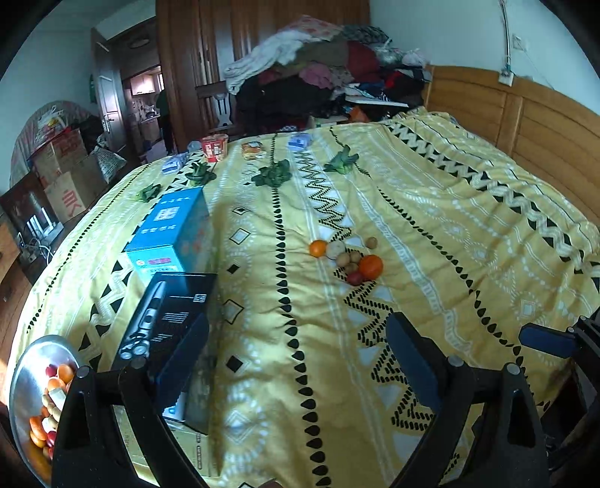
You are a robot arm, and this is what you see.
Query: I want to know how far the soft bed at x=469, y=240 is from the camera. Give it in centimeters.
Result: 41.8 cm.
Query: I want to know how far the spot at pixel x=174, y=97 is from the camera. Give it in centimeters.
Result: 145.3 cm.
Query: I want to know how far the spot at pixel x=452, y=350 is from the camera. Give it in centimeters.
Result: 26.0 cm.
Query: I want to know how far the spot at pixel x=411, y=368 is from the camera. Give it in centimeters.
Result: 7.5 cm.
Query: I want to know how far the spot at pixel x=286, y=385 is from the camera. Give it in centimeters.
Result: 25.4 cm.
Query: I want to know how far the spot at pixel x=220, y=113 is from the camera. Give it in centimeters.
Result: 161.6 cm.
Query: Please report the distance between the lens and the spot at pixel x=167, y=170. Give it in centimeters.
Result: 86.7 cm.
